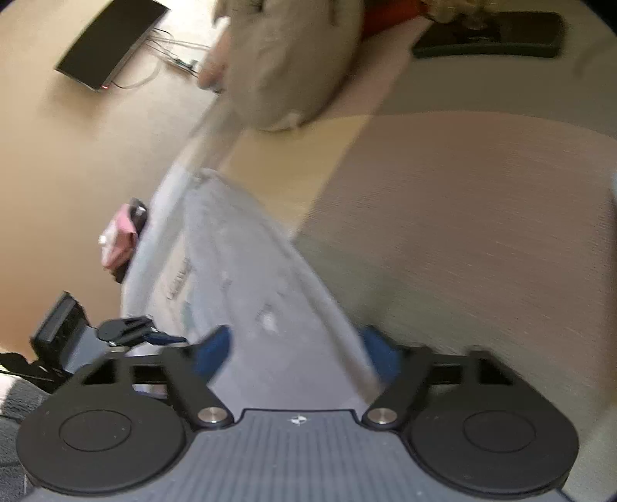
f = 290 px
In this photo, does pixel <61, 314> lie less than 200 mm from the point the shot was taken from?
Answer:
No
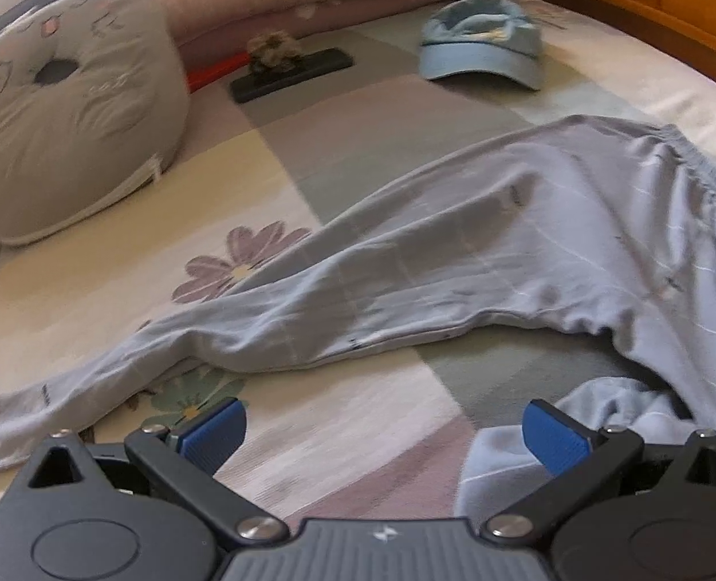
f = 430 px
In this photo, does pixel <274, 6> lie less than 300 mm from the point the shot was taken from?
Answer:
No
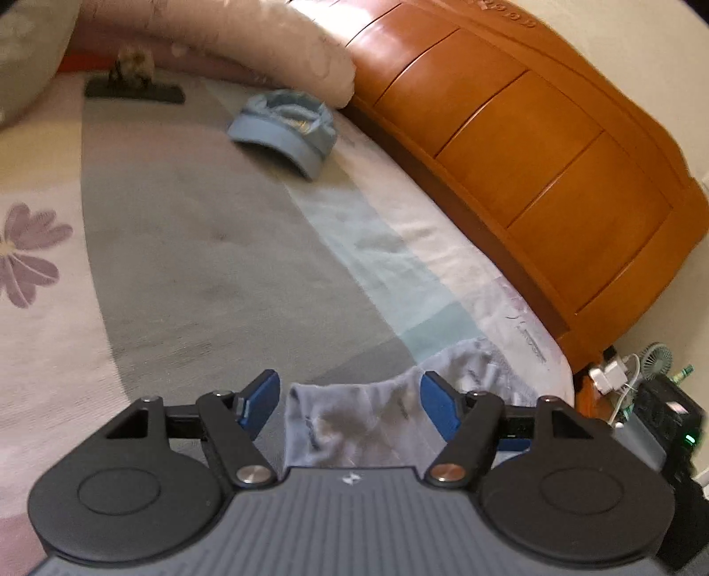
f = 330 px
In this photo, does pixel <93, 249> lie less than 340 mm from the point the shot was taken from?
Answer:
Yes
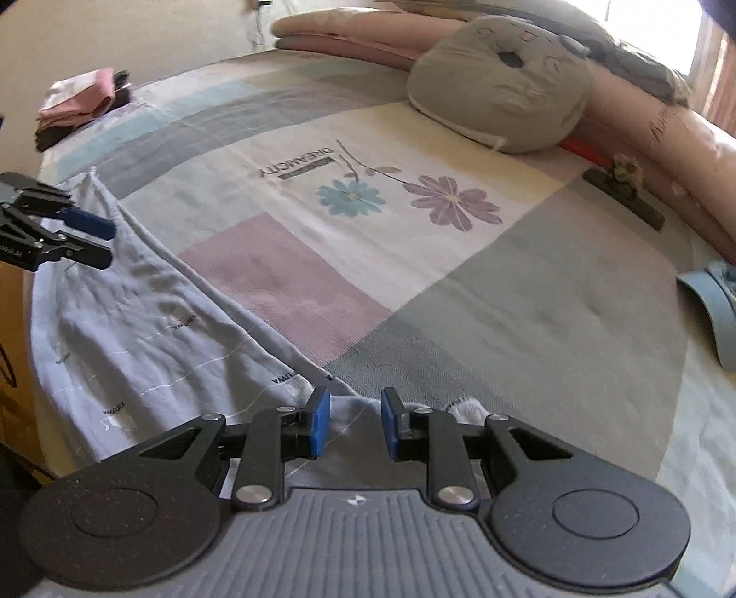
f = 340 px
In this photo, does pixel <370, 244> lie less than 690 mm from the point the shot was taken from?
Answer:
Yes
